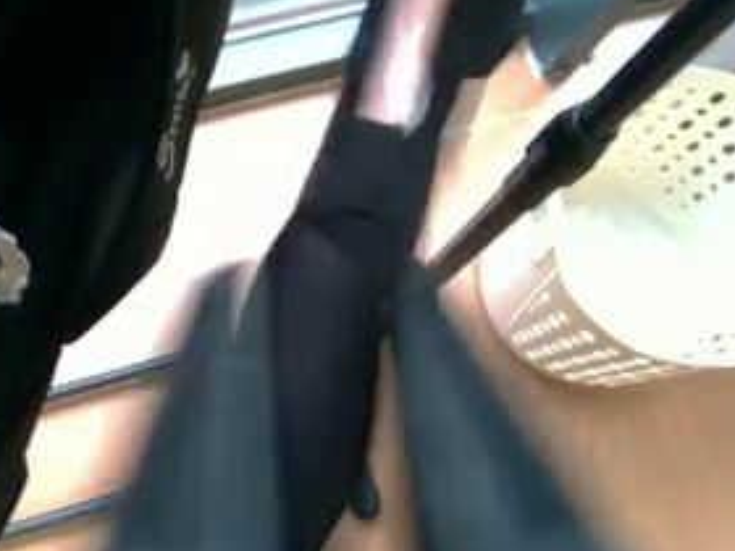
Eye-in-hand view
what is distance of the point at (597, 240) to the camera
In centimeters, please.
Approx. 137.1 cm.
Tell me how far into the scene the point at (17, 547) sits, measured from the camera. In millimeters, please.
Approx. 1090 mm.
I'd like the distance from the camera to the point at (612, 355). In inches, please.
Approx. 42.2 in.
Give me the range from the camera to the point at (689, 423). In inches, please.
Approx. 52.9 in.
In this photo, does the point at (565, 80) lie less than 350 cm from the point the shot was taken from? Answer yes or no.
Yes.
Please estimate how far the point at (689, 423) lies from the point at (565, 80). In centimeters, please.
Approx. 58.6 cm.
